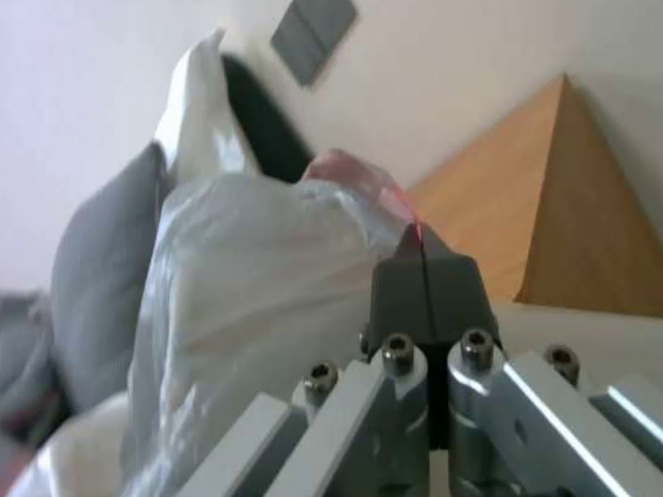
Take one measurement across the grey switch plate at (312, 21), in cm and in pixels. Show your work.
Real size ~ 10.4 cm
Endpoints: (288, 8), (341, 37)
Apparent size = sqrt((341 - 288)**2 + (37 - 8)**2) = 60 px
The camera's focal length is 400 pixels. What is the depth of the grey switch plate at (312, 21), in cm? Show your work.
Distance = focal length * real size / apparent size = 400 * 10.4 / 60 = 69.3 cm
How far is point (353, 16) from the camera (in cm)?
65.6
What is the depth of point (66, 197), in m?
1.237
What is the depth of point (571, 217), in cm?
42.3
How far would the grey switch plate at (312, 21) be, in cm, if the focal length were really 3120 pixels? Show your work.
Distance = focal length * real size / apparent size = 3120 * 10.4 / 60 = 540.8 cm
